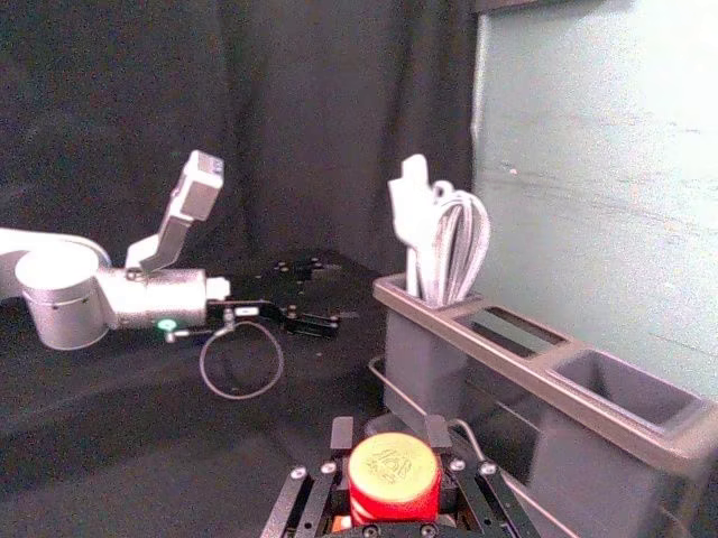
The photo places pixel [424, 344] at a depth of 34.0 cm.
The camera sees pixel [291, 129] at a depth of 84.9 cm.
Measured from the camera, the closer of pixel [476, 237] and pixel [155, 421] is pixel [476, 237].
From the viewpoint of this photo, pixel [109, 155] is 72.2 cm away.
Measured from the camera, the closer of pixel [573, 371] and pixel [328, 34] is pixel [573, 371].
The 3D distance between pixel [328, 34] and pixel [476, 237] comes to 64.5 cm.
